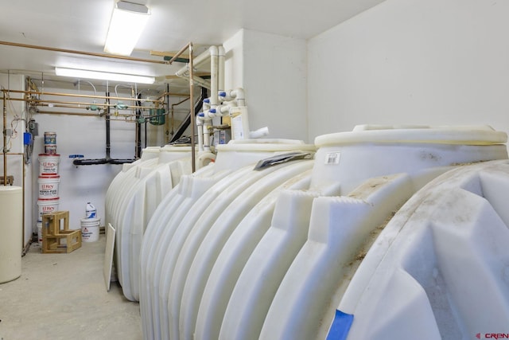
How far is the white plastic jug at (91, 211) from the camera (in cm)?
587.5
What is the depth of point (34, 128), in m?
5.865
